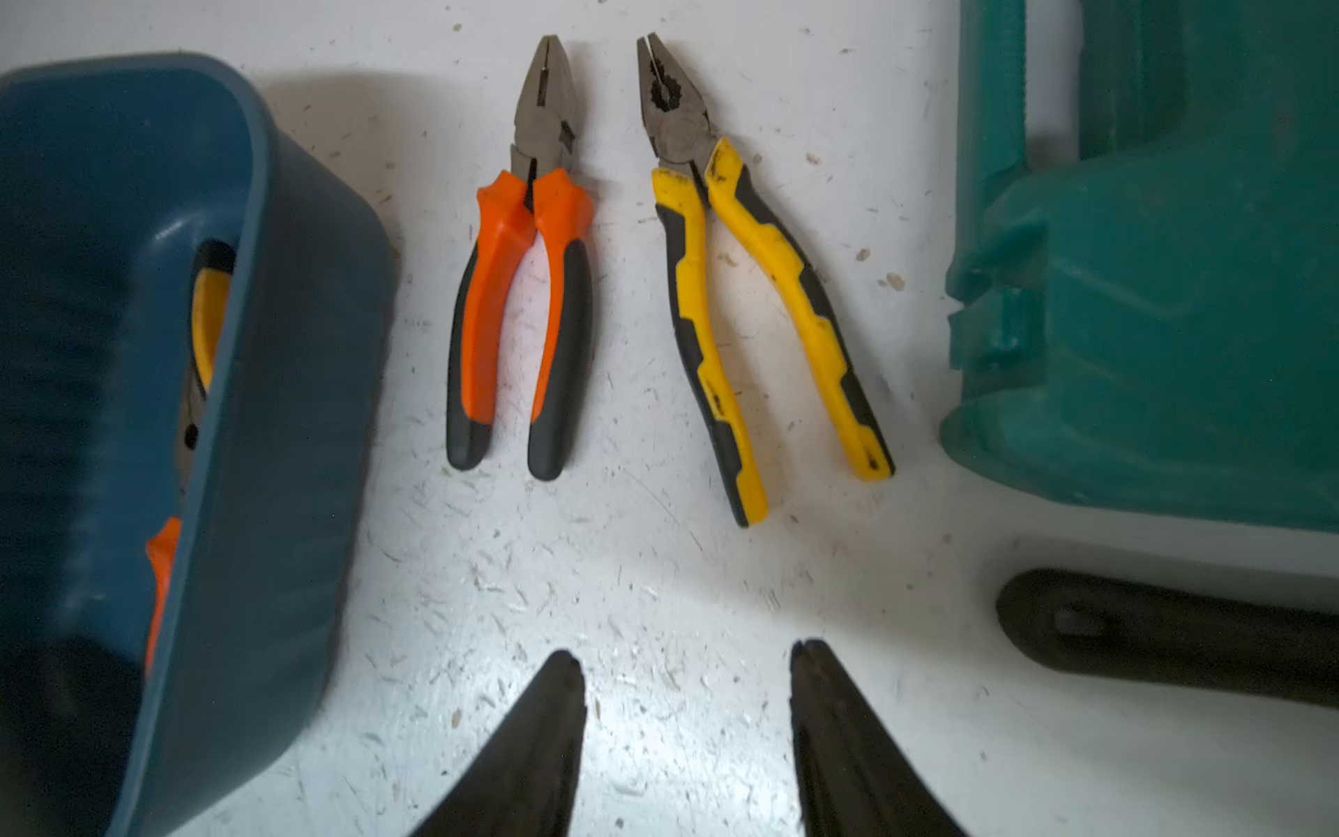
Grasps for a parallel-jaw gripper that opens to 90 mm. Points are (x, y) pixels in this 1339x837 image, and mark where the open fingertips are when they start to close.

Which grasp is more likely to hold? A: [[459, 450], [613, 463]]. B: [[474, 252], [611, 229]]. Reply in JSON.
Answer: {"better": "B", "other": "off_balance"}

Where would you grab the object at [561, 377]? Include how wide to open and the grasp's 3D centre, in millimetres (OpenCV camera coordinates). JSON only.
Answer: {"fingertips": [[464, 257], [624, 260]], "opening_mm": 71, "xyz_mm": [-55, -58, 190]}

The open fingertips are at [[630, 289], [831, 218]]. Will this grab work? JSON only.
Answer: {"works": true}

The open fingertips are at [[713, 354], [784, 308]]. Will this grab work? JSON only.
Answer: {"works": false, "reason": "too_narrow"}

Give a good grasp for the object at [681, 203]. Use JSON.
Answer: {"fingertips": [[640, 296], [815, 219]]}

